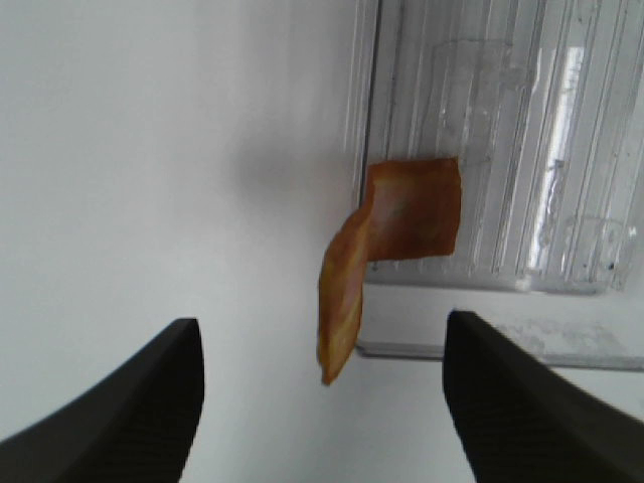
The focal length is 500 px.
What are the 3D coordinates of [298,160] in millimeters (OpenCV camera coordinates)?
(-9, -25, 211)

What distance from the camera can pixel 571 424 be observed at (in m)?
0.072

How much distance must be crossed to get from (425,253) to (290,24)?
4.35 inches

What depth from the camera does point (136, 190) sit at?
0.695 feet

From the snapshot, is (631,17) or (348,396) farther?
(348,396)

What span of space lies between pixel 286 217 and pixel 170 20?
0.091m

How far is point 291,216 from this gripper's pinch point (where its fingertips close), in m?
0.103

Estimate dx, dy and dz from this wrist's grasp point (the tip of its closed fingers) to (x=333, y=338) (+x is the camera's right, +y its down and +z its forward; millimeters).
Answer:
(4, 1, 16)

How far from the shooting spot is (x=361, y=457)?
0.248 meters

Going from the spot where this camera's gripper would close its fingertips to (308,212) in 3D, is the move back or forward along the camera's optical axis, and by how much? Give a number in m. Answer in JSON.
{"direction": "forward", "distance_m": 0.096}

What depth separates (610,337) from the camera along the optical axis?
237 millimetres

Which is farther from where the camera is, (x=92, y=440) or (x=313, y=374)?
(x=313, y=374)

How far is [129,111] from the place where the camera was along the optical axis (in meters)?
0.204

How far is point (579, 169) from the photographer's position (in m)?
0.216

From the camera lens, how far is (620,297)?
23.2 cm

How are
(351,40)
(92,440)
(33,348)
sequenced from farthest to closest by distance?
(33,348) > (351,40) > (92,440)

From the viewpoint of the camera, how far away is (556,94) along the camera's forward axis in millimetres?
208

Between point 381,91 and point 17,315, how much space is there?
18.7cm

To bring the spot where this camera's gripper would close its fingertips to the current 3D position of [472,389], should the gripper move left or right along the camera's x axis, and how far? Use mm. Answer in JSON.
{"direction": "right", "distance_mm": 31}

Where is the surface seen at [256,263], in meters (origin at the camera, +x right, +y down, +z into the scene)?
(-0.029, 0.020, 0.222)

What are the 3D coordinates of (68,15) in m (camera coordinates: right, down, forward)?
(-0.098, -0.079, 0.195)

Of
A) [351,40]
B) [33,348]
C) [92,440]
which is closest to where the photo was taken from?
[92,440]

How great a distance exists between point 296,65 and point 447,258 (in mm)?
107

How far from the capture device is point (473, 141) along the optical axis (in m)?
0.212

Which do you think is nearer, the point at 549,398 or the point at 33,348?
the point at 549,398

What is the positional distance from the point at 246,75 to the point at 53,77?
3.00 inches

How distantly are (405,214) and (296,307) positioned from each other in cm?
6.5
